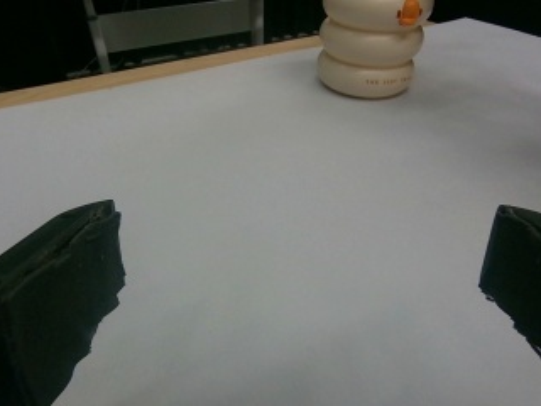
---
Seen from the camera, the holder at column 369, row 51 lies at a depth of 342 mm.
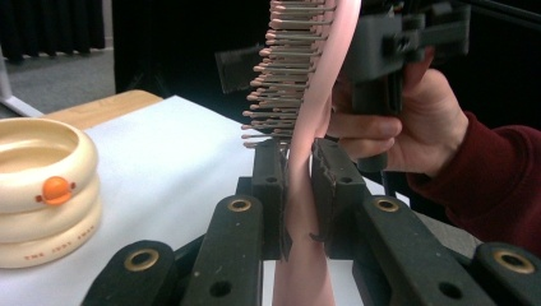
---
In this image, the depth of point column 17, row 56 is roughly 1745 mm.
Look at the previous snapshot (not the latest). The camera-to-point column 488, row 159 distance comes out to 295 mm.
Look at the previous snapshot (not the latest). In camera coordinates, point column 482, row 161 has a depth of 294 mm.
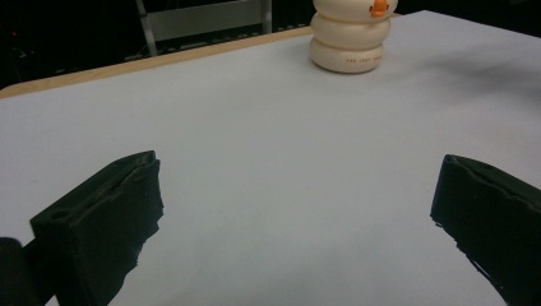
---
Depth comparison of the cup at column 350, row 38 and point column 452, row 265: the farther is the cup at column 350, row 38.
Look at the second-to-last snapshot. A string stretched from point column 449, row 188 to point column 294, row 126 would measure 202 mm.
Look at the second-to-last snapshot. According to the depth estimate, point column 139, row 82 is 1306 mm from the camera.
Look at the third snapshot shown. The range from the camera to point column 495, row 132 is 273 mm.
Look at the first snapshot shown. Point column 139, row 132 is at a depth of 317 mm.
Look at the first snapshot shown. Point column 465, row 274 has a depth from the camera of 207 mm.
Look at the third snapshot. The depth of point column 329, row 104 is 313 mm.
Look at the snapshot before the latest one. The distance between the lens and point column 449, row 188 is 239 mm.
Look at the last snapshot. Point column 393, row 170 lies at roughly 232 mm from the camera.
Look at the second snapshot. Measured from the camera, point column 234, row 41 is 988 mm away.
